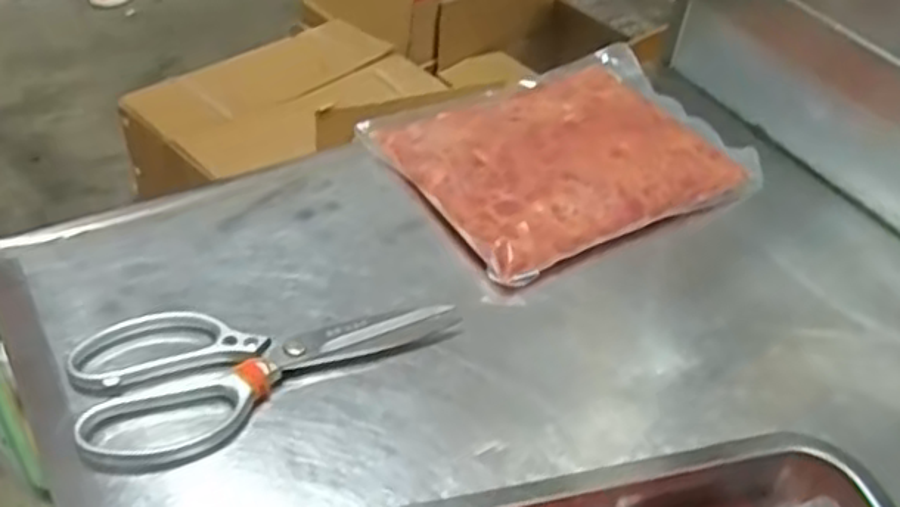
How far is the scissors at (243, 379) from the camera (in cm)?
52.3
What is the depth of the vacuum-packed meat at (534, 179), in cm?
69.0
